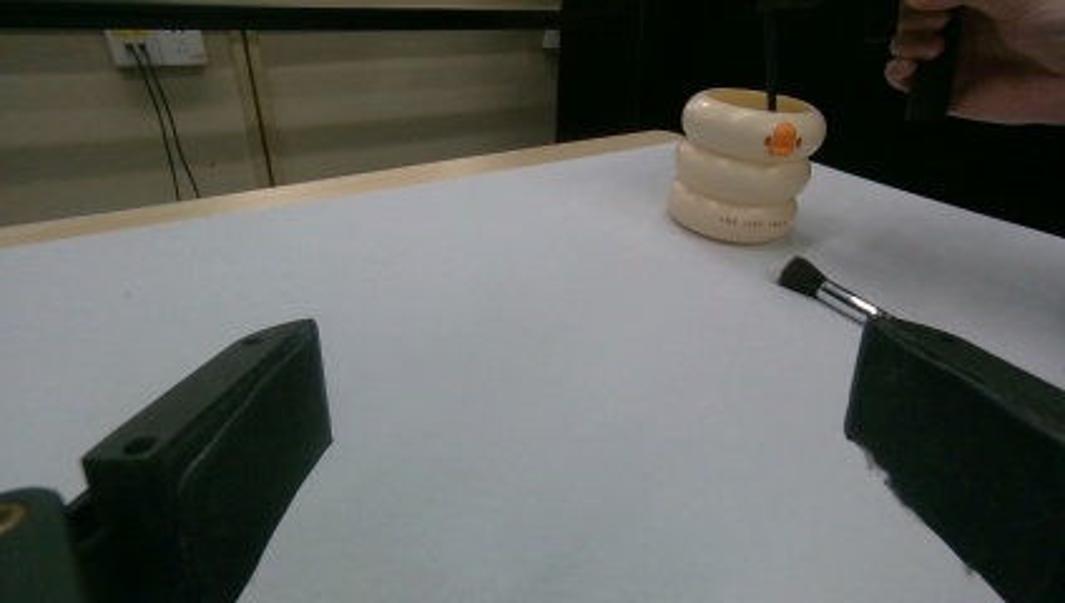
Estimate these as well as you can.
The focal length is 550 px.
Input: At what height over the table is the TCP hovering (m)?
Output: About 0.108 metres
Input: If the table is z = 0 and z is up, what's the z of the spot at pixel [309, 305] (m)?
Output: About 0.000 metres
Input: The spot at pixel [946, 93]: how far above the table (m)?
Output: About 0.120 metres
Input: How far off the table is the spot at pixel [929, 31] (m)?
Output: About 0.155 metres
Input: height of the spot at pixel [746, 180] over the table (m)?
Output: About 0.053 metres
